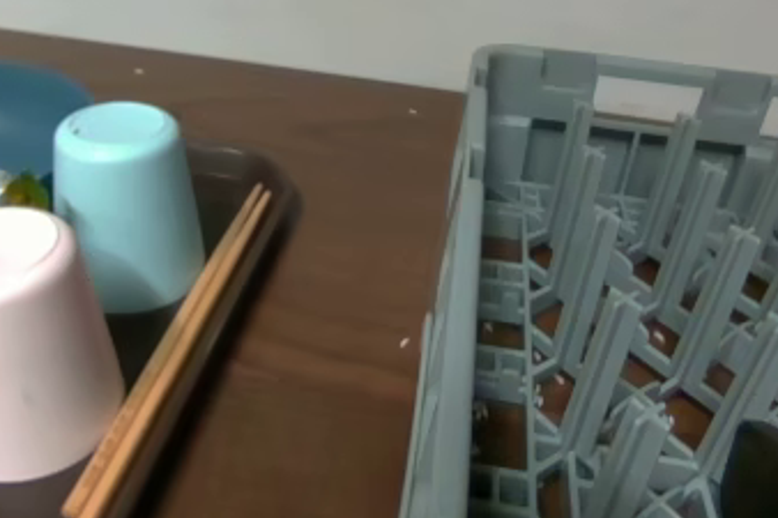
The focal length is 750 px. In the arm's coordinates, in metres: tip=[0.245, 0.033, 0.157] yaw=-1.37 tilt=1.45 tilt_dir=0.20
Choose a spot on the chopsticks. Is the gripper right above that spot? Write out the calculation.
Chopsticks: at (176, 362)
Going straight down, the gripper lands: below the picture
Offset right in the picture: about -0.069 m
Offset up in the picture: about 0.176 m
Picture right, in the arm's axes = (cos(yaw), sin(yaw)) = (cos(-1.37), sin(-1.37)) = (0.199, -0.980)
Picture up, in the arm's axes = (-sin(yaw), cos(yaw)) = (0.980, 0.199)
Move = offset right * picture right + offset up * picture up = -0.069 * (0.199, -0.980) + 0.176 * (0.980, 0.199) = (0.159, 0.103) m
Target = tip + move = (0.245, 0.033) + (0.159, 0.103) = (0.404, 0.136) m
Length of the move = sqrt(0.159^2 + 0.103^2) = 0.189 m
Lined up (within 0.02 m)? 0.189 >= 0.02, so no
